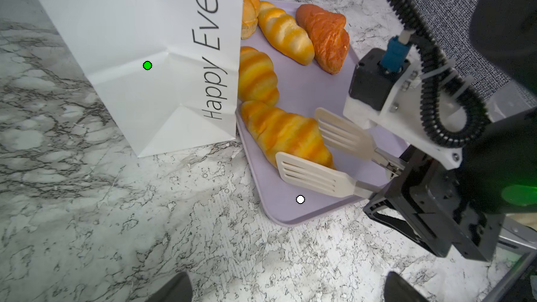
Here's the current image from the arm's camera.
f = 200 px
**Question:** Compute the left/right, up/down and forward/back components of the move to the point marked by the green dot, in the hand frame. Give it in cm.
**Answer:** Left by 9.8 centimeters, then up by 8.7 centimeters, then forward by 9.8 centimeters.

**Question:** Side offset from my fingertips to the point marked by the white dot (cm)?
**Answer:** Right by 2.1 centimeters.

